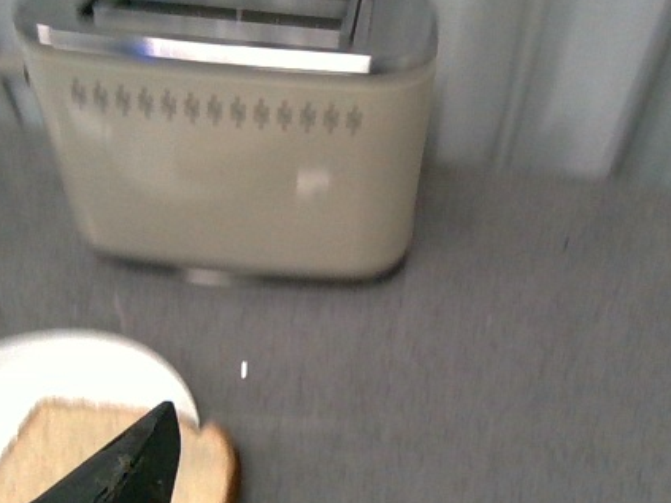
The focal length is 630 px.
**Given the gripper's current pointing direction, how far ahead of the fingertips is the bread at x=61, y=435?**
18.0 centimeters

**I need to know whether the toaster at x=237, y=99 is less than 16 centimeters from the hand's fingertips.**
no

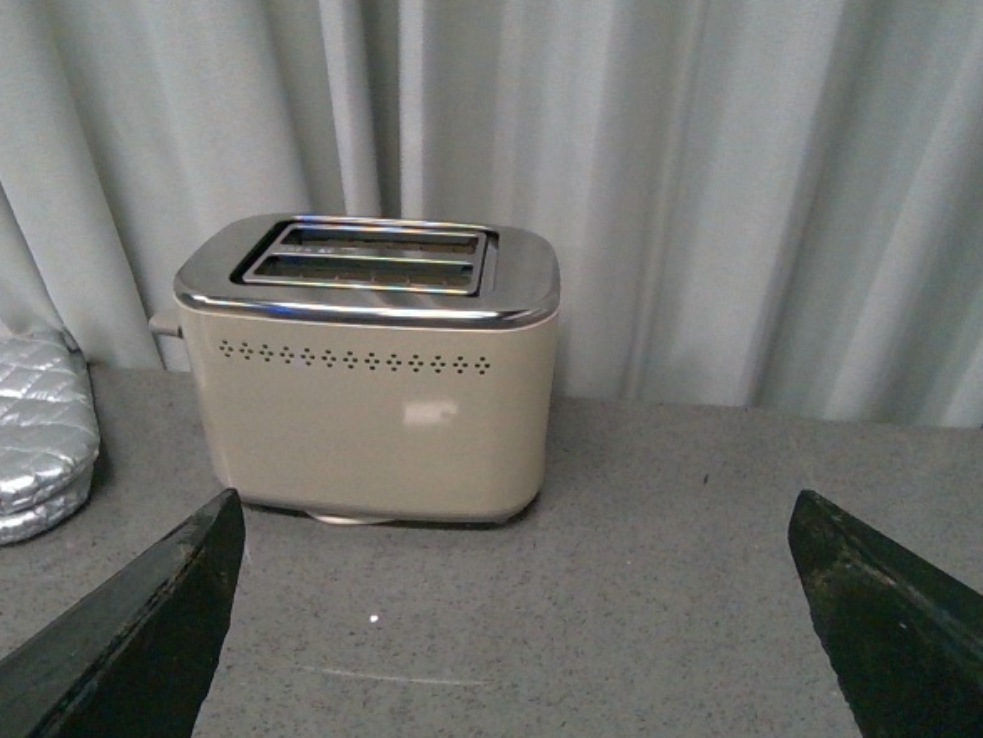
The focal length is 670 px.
**Given the gripper's current pointing direction, how far ahead of the fingertips is the toaster at x=371, y=357?**
27.2 centimeters

